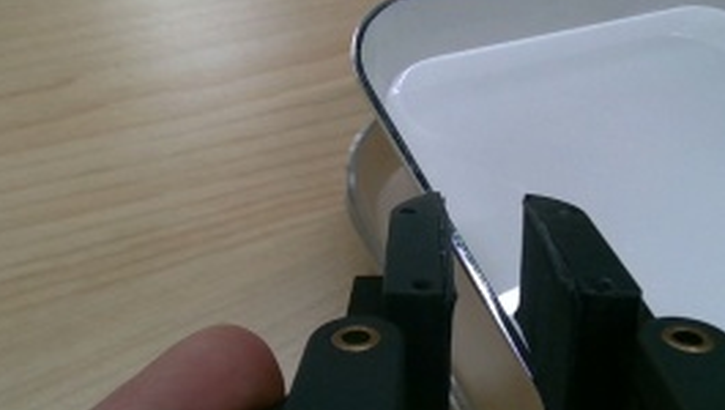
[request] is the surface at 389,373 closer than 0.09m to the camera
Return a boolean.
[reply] True
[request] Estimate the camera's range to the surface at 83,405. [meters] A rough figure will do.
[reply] Roughly 0.14m.
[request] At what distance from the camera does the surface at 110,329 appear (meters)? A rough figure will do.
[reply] Roughly 0.16m.
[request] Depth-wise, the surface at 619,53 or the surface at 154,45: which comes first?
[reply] The surface at 619,53.
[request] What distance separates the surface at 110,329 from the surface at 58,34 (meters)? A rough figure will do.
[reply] Roughly 0.12m.
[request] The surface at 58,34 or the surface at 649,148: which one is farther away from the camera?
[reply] The surface at 58,34.
